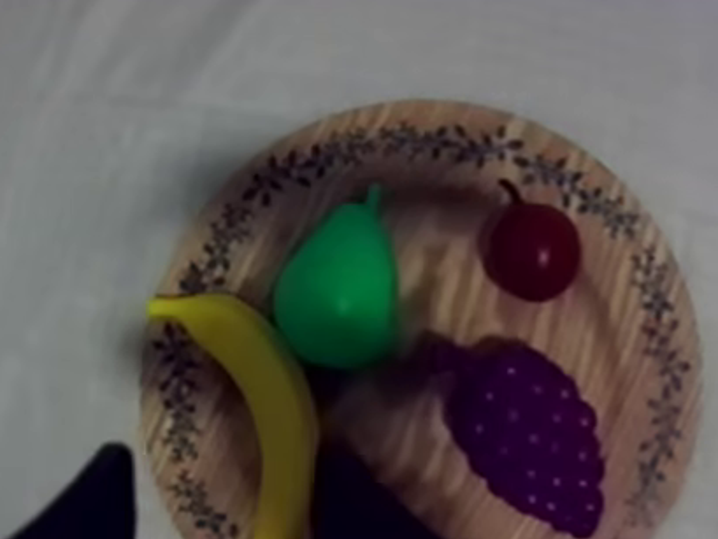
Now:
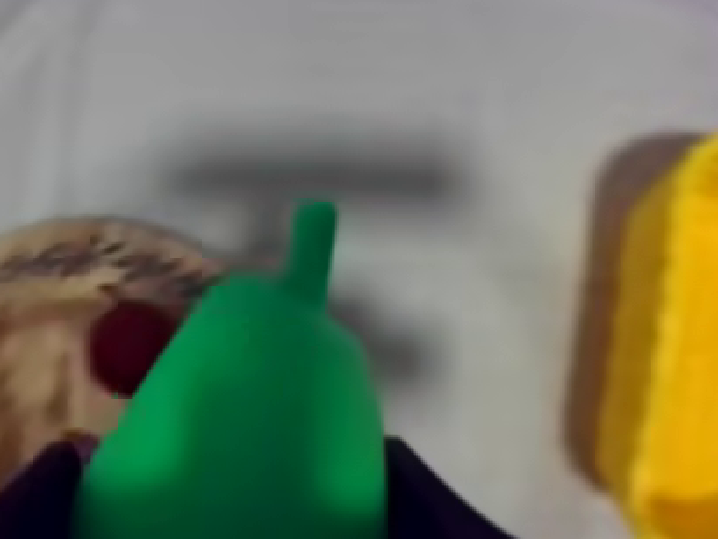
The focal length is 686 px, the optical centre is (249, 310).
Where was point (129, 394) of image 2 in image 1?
[531, 296]
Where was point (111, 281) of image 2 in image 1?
[509, 178]
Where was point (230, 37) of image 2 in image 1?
out of view
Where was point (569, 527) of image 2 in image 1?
out of view
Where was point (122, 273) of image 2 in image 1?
[522, 172]
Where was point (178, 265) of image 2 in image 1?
[582, 179]
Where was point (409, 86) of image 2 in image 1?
out of view
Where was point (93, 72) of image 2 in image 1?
out of view
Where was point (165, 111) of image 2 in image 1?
[570, 27]
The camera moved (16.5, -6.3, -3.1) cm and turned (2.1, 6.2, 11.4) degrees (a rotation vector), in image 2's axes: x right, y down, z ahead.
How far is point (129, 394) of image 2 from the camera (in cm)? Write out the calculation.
Match in image 1: (531, 296)
Lens distortion: too large to triangulate
Depth by eye ≈ 35.9 cm
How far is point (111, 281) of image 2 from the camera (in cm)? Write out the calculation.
Match in image 1: (509, 178)
Lens distortion: too large to triangulate
Depth by eye ≈ 38.7 cm
